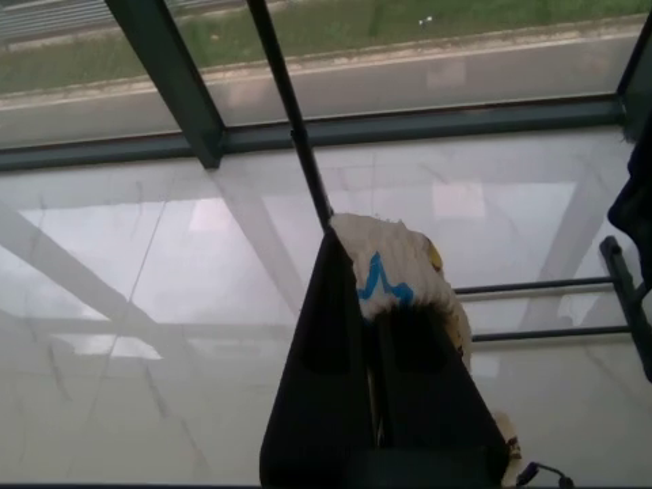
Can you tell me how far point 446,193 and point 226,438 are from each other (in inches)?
44.08

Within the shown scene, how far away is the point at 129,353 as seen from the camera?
4.738 feet

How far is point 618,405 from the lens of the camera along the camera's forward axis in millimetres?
1214

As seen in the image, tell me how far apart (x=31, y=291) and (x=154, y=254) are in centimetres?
48.2

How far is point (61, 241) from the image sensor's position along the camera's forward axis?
5.732 ft

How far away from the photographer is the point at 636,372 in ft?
4.095

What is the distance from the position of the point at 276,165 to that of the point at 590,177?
3.813 feet

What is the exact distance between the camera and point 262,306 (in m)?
1.492

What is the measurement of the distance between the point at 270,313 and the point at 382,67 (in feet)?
3.145

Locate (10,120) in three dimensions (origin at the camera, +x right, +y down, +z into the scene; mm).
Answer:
(-1313, -517, 1799)

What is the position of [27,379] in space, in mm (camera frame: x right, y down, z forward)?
(-995, 451, 1443)

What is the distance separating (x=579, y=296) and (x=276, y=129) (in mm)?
1262

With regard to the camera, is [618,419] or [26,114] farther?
[26,114]

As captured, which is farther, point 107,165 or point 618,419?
point 107,165

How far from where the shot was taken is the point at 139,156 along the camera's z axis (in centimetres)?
188.0

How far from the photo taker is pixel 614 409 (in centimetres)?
120.9

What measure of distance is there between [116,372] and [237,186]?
31.74 inches

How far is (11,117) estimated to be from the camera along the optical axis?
1.791 meters

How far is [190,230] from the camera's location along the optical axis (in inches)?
66.77

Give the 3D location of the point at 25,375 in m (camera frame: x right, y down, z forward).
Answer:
(-1.012, 0.441, 1.455)
